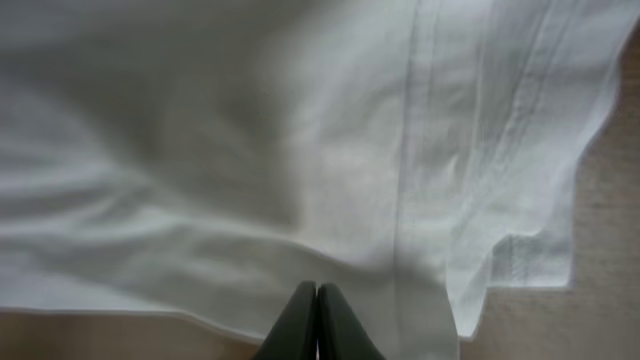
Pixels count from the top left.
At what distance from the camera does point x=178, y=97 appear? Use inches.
4.7 inches
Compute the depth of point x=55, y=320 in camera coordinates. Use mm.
192 millimeters
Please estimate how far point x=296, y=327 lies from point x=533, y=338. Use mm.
141 millimeters
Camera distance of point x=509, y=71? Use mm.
100 millimeters
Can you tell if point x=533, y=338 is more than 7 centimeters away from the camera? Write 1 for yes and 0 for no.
1
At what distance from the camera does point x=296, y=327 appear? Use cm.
6.5 centimeters
